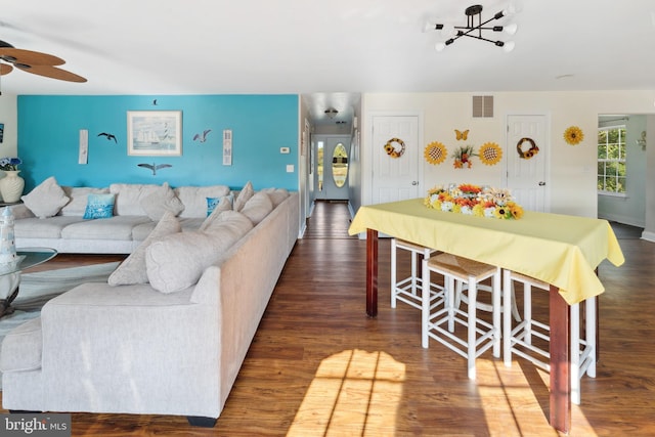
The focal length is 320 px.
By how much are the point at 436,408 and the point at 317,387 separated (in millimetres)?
584

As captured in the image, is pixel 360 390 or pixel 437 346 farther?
pixel 437 346

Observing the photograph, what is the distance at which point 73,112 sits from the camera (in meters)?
5.09

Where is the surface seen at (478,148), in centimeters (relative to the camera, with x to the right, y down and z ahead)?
(245, -113, 512)

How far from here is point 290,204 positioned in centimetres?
405

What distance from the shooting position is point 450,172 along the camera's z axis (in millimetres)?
5188

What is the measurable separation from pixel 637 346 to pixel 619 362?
12.3 inches

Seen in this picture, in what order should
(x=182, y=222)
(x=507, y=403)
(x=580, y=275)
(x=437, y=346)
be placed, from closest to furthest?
1. (x=580, y=275)
2. (x=507, y=403)
3. (x=437, y=346)
4. (x=182, y=222)

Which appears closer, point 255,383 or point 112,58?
point 255,383

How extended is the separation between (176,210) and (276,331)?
288cm

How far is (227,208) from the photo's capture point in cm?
251

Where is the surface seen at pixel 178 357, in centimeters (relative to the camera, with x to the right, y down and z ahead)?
(-61, 57, 130)

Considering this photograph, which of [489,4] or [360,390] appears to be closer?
[360,390]

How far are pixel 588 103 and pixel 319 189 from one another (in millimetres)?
7425

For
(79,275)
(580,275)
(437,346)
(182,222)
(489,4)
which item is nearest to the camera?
(580,275)

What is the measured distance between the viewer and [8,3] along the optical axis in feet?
7.74

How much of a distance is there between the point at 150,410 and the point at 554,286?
179cm

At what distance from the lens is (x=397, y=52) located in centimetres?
334

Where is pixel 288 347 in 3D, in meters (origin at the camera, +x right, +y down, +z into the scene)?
(-0.25, 0.82, 2.00)

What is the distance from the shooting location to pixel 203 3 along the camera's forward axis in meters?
2.38

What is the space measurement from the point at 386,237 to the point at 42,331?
15.4ft

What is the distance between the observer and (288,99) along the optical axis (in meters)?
5.07

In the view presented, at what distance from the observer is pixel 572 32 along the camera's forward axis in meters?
2.84
